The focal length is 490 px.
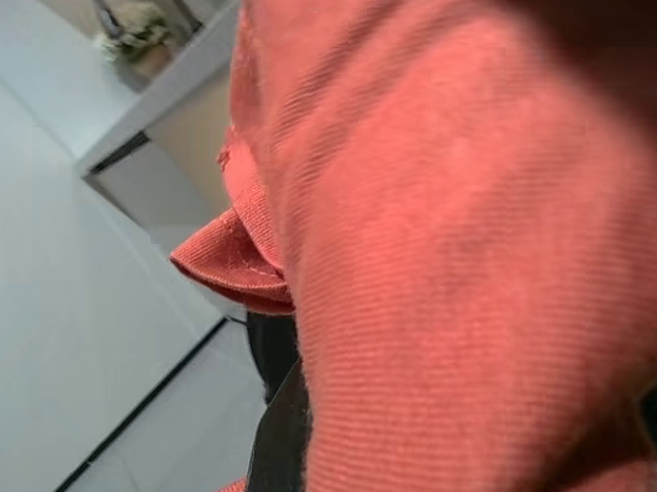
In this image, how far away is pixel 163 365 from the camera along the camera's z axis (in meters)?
1.602

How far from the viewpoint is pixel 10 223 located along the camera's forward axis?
1327 millimetres

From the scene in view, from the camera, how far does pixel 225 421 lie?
1.265 meters

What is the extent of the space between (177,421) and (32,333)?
47.6 cm

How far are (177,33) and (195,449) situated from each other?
1166 millimetres

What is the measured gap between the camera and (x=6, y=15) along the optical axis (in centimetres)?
130.6

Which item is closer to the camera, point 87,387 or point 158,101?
point 158,101

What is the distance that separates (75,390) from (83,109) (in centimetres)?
83.2

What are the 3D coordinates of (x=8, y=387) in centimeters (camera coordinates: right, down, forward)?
(-89.2, 39.7, 134.1)

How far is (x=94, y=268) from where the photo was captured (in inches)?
57.16

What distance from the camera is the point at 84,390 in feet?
4.796

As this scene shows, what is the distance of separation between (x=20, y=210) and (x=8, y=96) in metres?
0.300

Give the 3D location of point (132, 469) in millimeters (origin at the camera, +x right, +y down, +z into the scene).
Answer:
(-550, 631, 1336)

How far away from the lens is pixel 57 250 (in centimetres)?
139.5

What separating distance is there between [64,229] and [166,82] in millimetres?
967

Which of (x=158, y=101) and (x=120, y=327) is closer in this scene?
(x=158, y=101)

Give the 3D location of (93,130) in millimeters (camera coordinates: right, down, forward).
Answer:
(-682, -336, 1434)

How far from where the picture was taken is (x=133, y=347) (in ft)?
5.051

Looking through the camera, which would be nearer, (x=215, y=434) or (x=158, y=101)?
(x=158, y=101)

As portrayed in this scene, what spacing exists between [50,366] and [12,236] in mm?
388

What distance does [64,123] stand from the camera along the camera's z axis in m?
1.391
